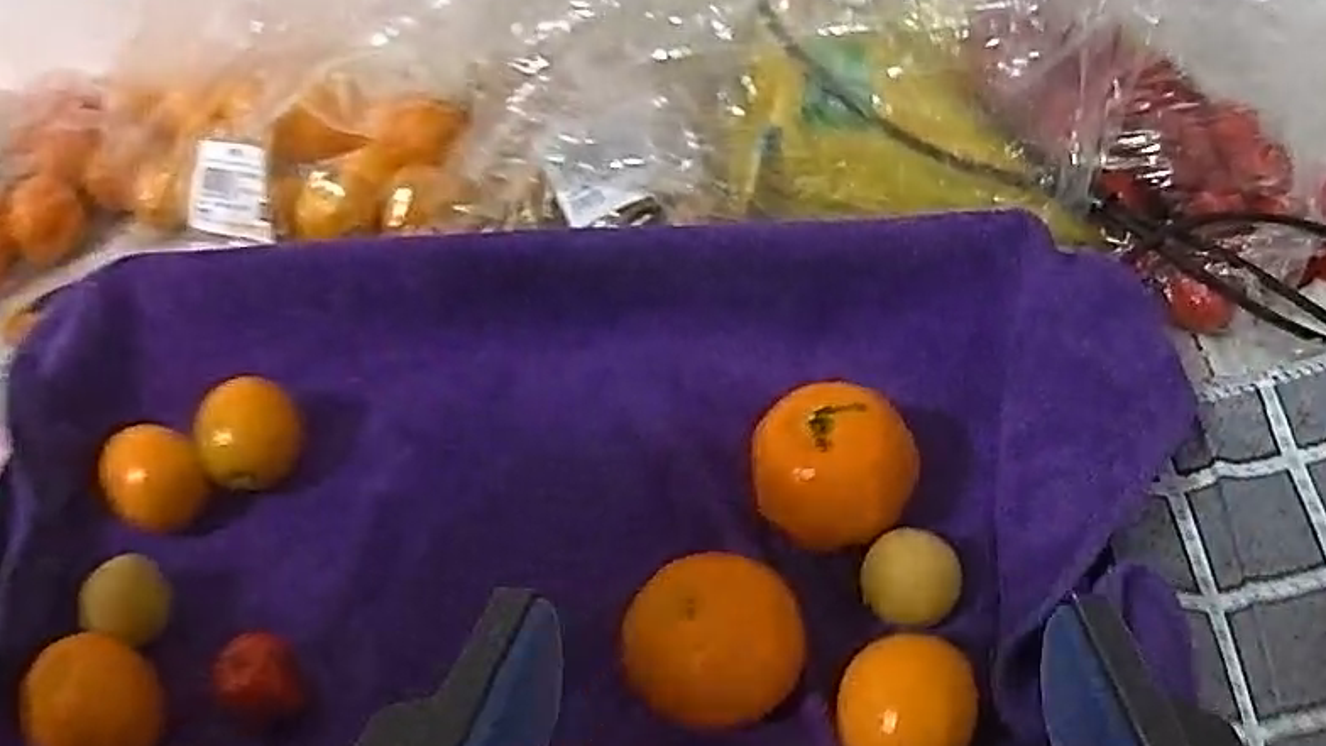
[request] Suppose the image is cut down the middle and the two halves trade places. Would the larger orange located at 93,704 then sit in the left-hand half?
a: no
b: yes
[reply] a: no
[request] If this photo were turned upside down, would the stemmed orange located at 834,462 show up to the left or right of the yellow-green fruit located at 124,597?
a: right
b: left
[reply] b: left
[request] To swap the places of the larger orange located at 93,704 and the pale yellow fruit located at 914,572, which way in the image must the larger orange located at 93,704 move, left or right?
a: left
b: right
[reply] b: right
